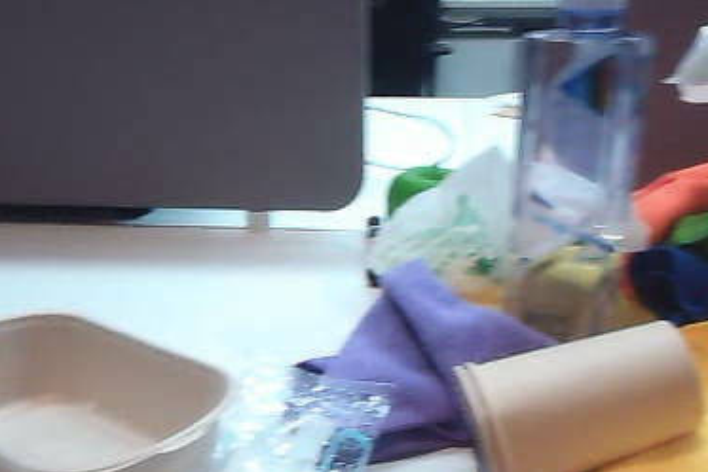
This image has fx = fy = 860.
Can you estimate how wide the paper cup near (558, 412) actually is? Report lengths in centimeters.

5.6 centimeters

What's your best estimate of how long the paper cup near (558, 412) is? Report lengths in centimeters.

10.1 centimeters

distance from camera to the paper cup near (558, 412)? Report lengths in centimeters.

37.1 centimeters

